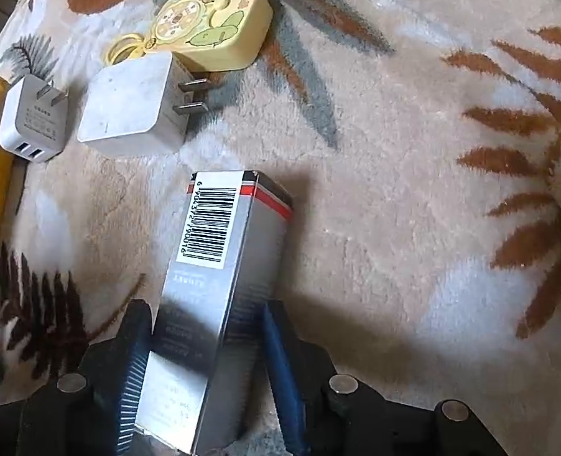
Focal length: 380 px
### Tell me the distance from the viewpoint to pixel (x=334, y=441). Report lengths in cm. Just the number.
7.1

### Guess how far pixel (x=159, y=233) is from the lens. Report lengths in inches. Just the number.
6.2

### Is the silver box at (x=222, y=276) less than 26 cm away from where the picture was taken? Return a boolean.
True

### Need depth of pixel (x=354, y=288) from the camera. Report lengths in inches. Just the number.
4.9

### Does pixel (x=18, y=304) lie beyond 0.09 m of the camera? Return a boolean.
True

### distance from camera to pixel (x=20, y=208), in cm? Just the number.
20.9

